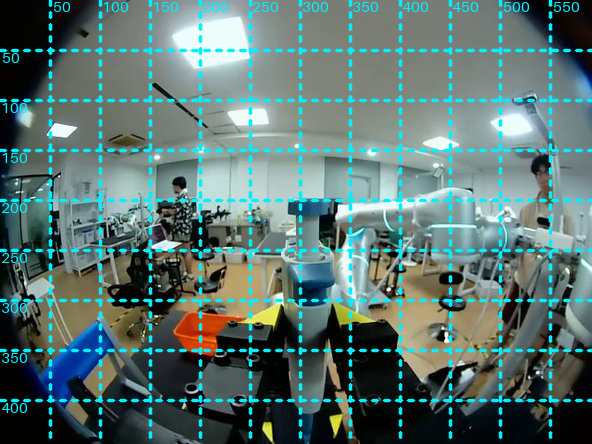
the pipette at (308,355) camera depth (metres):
0.1
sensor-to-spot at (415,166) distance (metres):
5.4
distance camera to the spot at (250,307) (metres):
2.2
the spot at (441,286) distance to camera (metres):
2.7
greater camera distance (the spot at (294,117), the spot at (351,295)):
spot at (294,117)
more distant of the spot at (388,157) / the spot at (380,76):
spot at (388,157)
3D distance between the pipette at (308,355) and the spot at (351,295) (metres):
0.4
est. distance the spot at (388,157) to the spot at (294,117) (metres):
3.1
